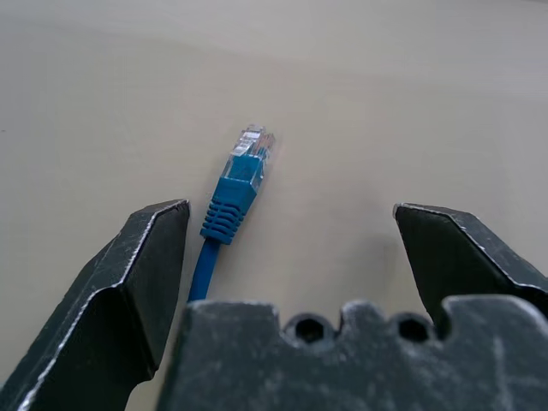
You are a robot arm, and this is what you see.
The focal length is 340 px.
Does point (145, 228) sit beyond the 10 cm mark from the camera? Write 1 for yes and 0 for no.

0

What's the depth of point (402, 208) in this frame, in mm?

94 mm

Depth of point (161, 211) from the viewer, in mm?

78 mm

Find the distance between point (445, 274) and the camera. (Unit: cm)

7.5 cm

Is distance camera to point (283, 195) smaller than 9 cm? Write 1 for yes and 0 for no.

0

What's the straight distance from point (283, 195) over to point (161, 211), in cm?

4.6 cm

